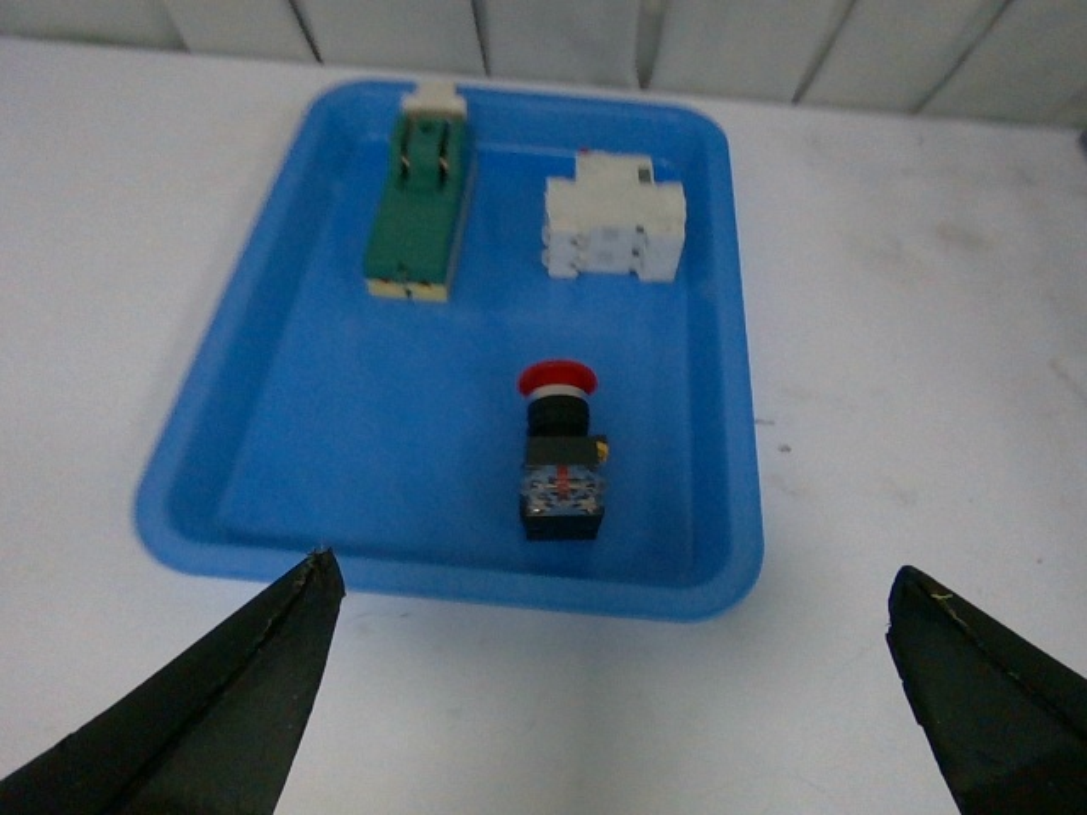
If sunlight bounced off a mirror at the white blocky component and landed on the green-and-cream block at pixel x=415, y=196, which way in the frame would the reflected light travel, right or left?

Left.

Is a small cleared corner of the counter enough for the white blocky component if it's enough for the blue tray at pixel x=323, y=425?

Yes.

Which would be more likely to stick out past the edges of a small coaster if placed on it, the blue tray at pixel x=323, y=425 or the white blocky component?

The blue tray.

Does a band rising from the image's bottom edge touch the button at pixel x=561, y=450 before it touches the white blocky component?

Yes.

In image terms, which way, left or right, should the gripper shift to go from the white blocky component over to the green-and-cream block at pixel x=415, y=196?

Left.

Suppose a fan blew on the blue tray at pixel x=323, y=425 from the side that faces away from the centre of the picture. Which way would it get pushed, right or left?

Right.

